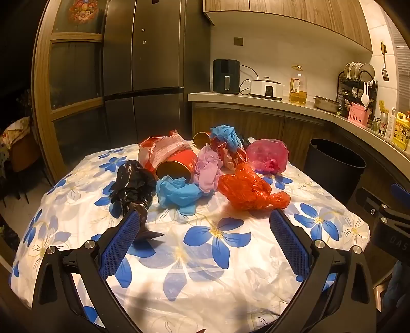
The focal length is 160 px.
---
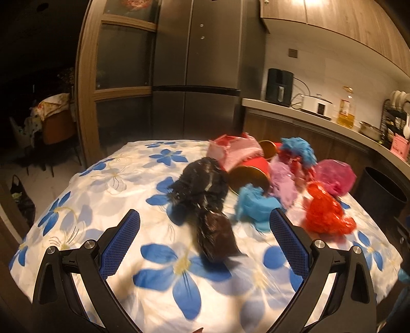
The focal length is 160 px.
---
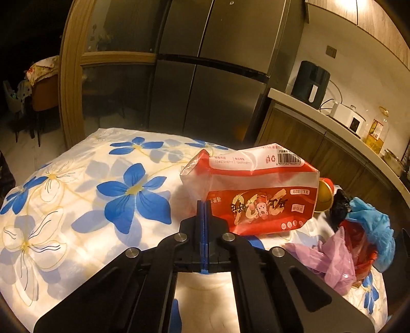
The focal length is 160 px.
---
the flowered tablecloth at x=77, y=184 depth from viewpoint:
6 in
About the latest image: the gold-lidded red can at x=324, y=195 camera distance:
8 in
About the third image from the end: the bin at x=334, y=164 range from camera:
12 in
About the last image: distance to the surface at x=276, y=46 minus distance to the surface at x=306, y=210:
13 in
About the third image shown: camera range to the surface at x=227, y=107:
27 in
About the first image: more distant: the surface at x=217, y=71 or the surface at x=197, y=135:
The surface at x=217, y=71
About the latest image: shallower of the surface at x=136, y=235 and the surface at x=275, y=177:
The surface at x=136, y=235
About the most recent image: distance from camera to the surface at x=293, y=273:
2 in
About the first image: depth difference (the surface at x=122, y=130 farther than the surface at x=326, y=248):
41 in
